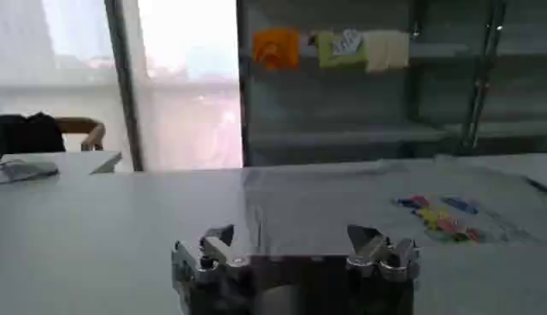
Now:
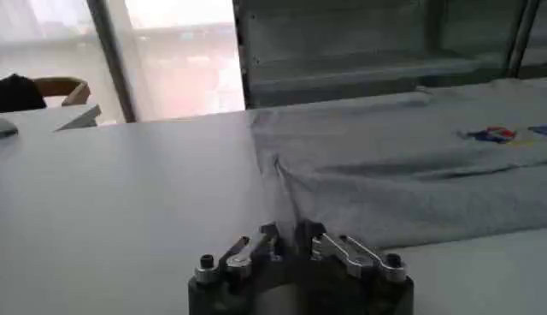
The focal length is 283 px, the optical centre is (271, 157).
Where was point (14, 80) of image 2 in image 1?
[40, 118]
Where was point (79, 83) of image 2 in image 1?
[96, 124]
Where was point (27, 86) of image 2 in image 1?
[50, 123]
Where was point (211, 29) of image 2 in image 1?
[219, 86]
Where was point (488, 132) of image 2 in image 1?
[413, 200]
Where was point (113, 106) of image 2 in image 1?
[122, 145]
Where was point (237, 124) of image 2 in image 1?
[233, 180]
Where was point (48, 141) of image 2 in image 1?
[84, 183]
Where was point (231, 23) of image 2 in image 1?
[236, 82]
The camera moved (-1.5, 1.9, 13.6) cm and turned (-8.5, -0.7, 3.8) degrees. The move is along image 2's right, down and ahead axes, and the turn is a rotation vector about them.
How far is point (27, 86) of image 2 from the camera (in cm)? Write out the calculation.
Match in image 1: (50, 123)
Lens distortion: small
With the camera's turn undone = (50, 123) rotated by (8.5, 0.7, -3.8) degrees = (47, 95)
Disparity in x = 47 - 27 = 20 px
Pixels from centre = 47 - 271 = -224 px
Depth = (focal length * move right - pixels from centre * move ahead) / disparity = (283 * (-1.5) - (-224) * 13.6) / 20 = (-424.5 - (-3046.4)) / 20 = 2621.9 / 20 = 131.1 cm
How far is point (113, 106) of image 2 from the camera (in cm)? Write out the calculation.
Match in image 1: (122, 145)
Lens distortion: small
With the camera's turn undone = (122, 145) rotated by (8.5, 0.7, -3.8) degrees = (122, 113)
Disparity in x = 122 - 113 = 9 px, too small to triangulate
Depth by eye: about 160.7 cm
